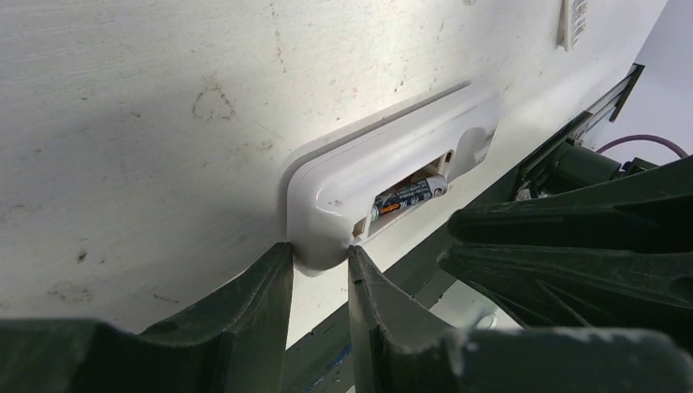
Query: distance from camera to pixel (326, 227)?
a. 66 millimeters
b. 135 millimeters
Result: b. 135 millimeters
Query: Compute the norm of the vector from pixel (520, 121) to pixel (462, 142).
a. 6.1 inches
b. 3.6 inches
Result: a. 6.1 inches
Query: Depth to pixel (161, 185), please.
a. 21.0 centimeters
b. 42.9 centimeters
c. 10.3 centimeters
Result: c. 10.3 centimeters
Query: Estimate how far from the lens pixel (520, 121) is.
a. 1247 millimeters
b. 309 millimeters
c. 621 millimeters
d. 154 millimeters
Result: b. 309 millimeters
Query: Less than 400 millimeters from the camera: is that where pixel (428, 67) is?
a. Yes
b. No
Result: a. Yes
